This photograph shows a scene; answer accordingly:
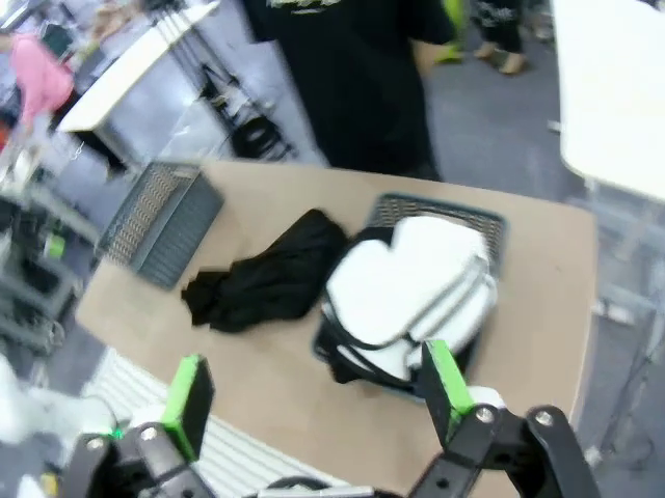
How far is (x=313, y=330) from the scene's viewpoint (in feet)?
2.24

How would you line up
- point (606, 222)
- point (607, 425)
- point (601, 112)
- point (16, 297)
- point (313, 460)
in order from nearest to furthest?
point (313, 460) < point (601, 112) < point (607, 425) < point (606, 222) < point (16, 297)

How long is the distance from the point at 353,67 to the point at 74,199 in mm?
3162

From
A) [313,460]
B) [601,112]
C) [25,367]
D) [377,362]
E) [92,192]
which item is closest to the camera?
[377,362]

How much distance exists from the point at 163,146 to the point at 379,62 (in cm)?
227.6

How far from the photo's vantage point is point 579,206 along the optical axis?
1.40 metres

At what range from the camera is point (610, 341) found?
4.021ft

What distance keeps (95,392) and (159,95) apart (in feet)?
10.04

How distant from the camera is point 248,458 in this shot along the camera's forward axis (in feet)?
2.42

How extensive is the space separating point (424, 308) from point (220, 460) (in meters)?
0.62

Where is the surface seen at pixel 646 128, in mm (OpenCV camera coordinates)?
(795, -331, 672)

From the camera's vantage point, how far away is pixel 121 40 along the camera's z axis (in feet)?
8.33

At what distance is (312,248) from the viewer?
0.69 m

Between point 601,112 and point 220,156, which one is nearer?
point 601,112

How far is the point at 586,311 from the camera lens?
54.4 cm

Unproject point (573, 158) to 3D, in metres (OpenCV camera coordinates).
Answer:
(0.529, -0.222, 0.693)

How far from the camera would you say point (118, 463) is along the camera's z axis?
0.261 ft

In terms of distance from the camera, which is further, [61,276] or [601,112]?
[61,276]

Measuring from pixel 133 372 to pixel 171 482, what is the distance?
1.03 m

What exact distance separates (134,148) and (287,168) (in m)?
2.49

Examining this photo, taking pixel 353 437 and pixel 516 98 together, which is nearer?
pixel 353 437

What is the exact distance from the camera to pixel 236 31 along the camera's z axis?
3335 millimetres

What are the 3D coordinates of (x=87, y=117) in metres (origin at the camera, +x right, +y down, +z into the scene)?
(-1.272, -0.736, 1.584)
